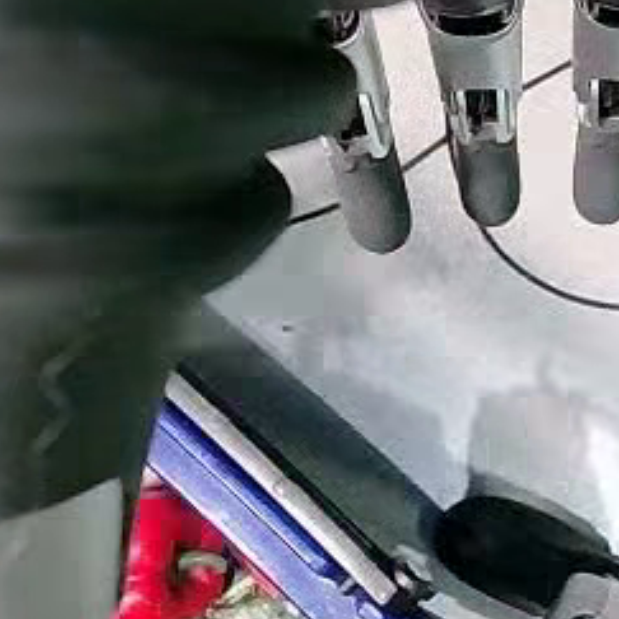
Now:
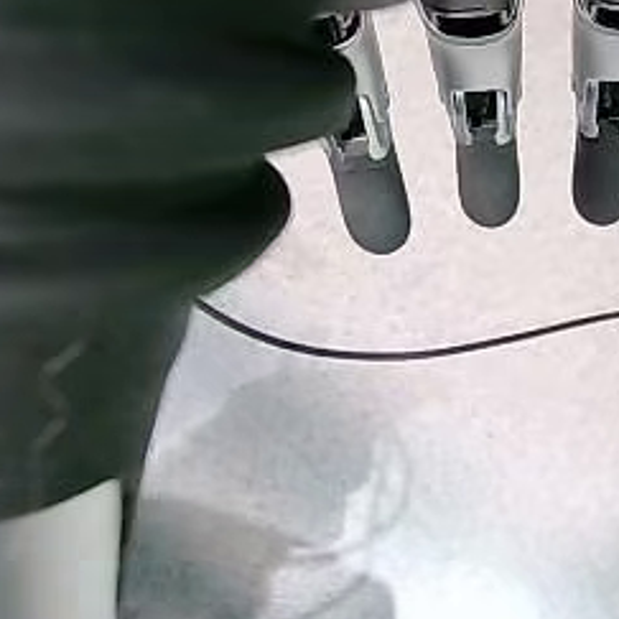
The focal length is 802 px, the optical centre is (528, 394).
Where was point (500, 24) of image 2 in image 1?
on the gripper
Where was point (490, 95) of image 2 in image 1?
on the gripper
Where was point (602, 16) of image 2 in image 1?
on the gripper
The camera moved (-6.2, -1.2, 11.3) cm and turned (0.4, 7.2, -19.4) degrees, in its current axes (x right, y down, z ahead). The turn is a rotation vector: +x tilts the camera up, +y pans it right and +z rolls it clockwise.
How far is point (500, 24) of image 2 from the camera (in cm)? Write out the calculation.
In image 1: it moves with the camera, so can't triangulate
Depth ~ 15.0 cm
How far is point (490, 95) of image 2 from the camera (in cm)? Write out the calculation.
In image 1: it moves with the camera, so can't triangulate
Depth ~ 17.0 cm
